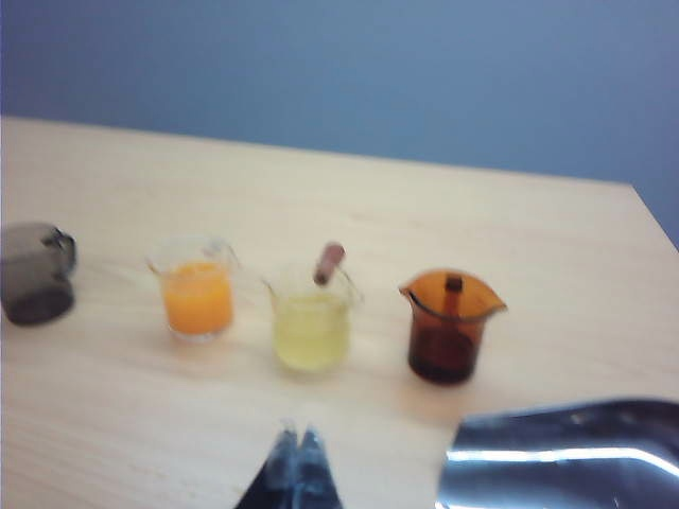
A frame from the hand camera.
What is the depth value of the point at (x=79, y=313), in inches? 15.6 inches
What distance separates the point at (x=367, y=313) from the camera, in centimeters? 40.8 centimeters
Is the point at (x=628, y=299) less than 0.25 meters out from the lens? nope
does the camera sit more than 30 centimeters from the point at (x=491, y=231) yep
